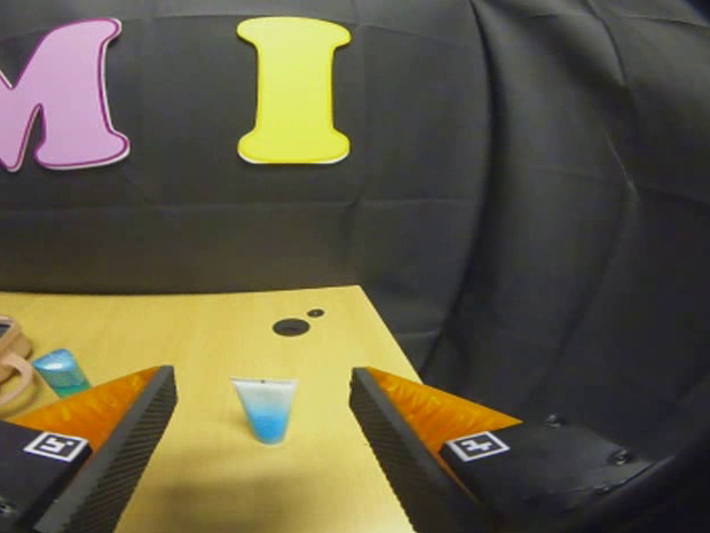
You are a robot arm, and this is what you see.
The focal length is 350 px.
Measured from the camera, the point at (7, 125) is 10.1in away.
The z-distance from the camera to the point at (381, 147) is 20.0in.
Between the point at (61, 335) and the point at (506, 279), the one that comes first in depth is the point at (61, 335).
